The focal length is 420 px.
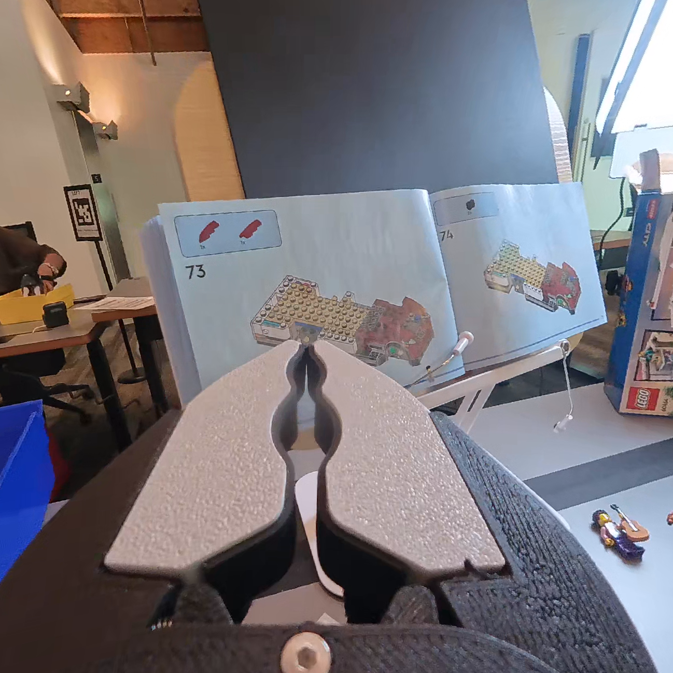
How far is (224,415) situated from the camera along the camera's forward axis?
0.300 ft

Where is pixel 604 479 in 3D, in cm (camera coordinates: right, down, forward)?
(27.1, 14.9, 43.4)

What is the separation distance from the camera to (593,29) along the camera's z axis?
15.278 ft

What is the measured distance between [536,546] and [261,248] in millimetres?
190

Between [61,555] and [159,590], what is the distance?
0.70 inches

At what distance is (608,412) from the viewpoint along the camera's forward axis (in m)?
0.561

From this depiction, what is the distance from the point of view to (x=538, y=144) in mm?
373

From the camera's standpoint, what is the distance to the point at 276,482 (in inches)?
2.96

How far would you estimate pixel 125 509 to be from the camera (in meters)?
0.068

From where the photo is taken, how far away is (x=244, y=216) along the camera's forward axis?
0.220m

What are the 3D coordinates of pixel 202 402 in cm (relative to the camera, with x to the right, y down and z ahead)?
(-3.2, 1.6, 9.5)

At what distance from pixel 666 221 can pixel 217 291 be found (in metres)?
0.508

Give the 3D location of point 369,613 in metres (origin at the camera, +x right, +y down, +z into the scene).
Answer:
(0.023, 0.202, 0.287)

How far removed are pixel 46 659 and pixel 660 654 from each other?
0.365 metres

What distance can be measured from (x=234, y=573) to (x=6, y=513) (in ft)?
1.200

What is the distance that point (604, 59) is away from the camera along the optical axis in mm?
4719

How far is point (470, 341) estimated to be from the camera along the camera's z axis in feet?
0.986
